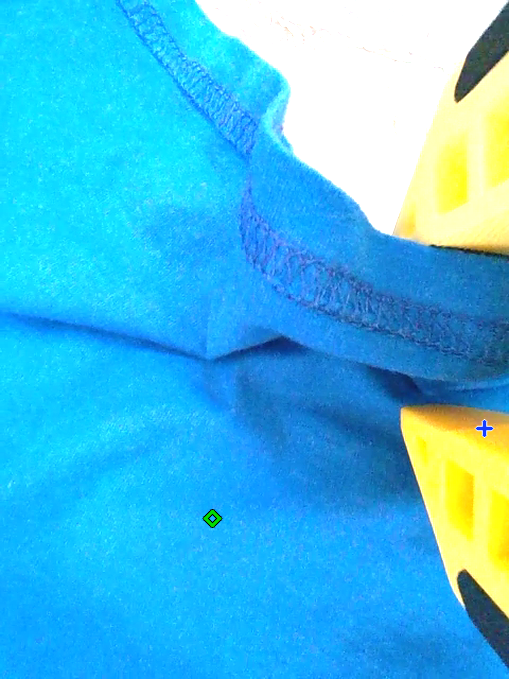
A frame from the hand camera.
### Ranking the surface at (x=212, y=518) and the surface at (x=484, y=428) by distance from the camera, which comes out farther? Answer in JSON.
{"answer": "surface at (x=212, y=518)"}

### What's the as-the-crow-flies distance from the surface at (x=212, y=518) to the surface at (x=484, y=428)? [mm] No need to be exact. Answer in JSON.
{"answer_mm": 60}

